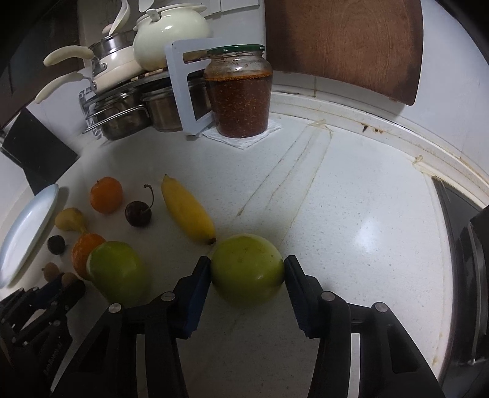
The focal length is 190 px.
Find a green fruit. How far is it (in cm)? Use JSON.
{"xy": [247, 265], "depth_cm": 9.8}
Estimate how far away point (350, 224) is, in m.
0.16
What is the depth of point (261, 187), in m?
0.20
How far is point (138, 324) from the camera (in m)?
0.06
